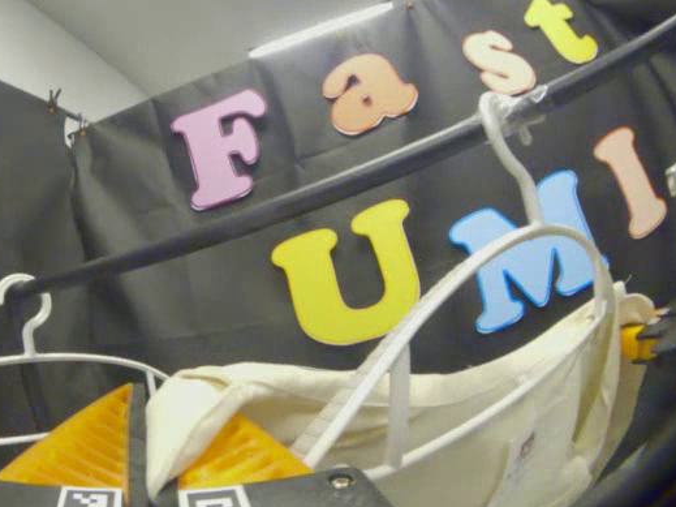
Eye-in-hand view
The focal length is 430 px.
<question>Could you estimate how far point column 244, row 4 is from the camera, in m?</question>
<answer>~1.919 m</answer>
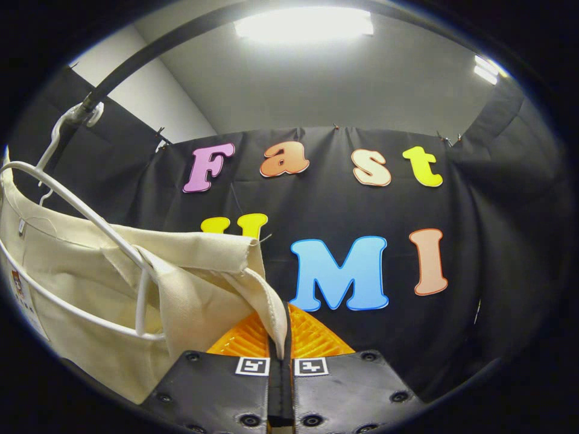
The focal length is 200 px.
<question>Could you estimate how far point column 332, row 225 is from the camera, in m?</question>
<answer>~0.695 m</answer>
